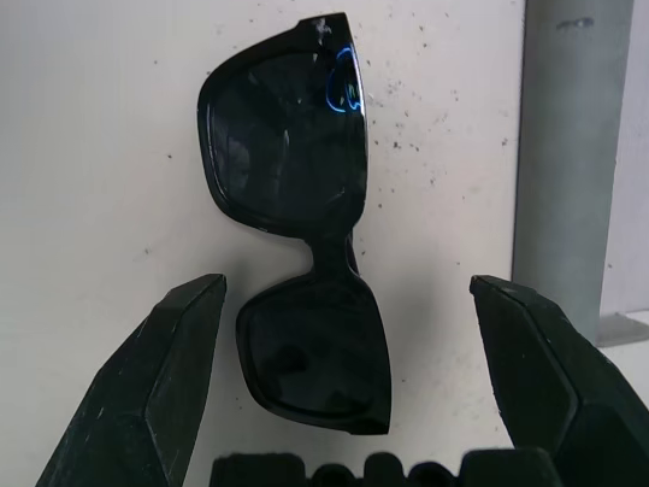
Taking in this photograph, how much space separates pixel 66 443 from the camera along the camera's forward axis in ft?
0.220

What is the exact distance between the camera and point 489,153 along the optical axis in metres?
0.179

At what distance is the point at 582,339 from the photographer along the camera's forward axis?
9.2 centimetres

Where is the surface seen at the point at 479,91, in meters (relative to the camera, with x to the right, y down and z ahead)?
(0.055, -0.054, 0.171)

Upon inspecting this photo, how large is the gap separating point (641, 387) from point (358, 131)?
201 millimetres

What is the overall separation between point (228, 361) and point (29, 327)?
67 mm

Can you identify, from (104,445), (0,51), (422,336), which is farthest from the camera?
(422,336)

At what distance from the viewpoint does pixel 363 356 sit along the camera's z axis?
0.169 metres

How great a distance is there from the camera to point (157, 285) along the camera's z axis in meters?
0.156

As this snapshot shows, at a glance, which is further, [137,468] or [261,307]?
[261,307]

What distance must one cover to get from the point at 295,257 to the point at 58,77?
9.2cm

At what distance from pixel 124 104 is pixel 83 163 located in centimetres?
2.2

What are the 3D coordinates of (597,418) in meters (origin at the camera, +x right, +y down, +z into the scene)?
(0.044, 0.028, 0.077)

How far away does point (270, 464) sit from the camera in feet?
0.199

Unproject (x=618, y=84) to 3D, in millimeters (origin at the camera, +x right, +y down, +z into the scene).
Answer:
(95, -51, 157)

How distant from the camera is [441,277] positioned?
18.7 centimetres

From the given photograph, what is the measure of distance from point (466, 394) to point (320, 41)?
0.508 ft

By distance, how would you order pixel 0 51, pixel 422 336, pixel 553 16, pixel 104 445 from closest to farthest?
1. pixel 104 445
2. pixel 0 51
3. pixel 553 16
4. pixel 422 336

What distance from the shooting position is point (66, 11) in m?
0.129

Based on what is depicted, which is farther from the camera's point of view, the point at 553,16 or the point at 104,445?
the point at 553,16

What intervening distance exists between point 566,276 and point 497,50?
8.4 cm

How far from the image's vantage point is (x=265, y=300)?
6.33 inches

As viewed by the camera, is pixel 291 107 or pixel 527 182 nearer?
pixel 291 107
